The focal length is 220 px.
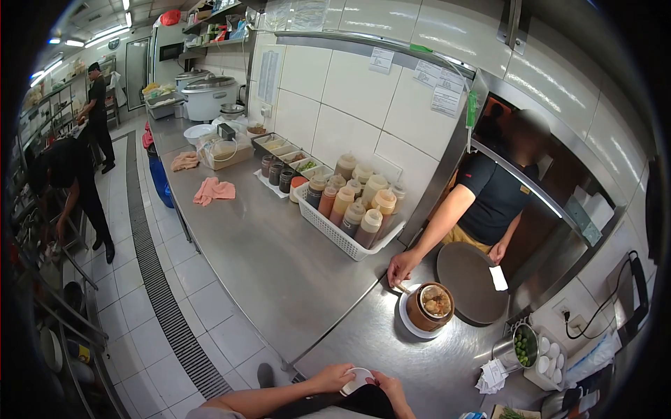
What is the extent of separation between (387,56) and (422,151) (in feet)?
1.11

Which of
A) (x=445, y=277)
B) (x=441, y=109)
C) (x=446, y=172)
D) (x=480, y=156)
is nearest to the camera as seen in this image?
(x=441, y=109)

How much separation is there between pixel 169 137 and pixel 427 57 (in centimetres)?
297.0

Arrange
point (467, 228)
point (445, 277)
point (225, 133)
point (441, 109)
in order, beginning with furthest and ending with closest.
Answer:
point (225, 133), point (467, 228), point (445, 277), point (441, 109)

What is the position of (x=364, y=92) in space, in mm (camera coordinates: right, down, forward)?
(100, -420, 678)

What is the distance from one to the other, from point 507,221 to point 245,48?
1.77m

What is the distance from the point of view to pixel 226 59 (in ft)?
5.47

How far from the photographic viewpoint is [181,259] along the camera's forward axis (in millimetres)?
1342

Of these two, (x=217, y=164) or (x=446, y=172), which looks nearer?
(x=446, y=172)

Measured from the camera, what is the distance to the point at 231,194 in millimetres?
784

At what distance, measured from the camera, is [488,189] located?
0.72 metres

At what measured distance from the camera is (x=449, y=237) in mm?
933

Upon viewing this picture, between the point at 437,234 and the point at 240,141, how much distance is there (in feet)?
3.17

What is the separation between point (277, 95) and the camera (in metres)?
0.98

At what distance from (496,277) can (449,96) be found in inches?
30.78

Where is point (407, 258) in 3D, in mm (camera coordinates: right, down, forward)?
(222, 149, 629)

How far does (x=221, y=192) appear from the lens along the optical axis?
2.524 feet

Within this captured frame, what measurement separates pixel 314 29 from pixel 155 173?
170.3 centimetres

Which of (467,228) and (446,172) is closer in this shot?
(446,172)

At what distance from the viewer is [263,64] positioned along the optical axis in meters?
0.94

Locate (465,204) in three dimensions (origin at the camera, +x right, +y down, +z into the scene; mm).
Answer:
(495, -24, 715)

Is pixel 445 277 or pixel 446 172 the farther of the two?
pixel 445 277

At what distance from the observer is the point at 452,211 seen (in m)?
0.70
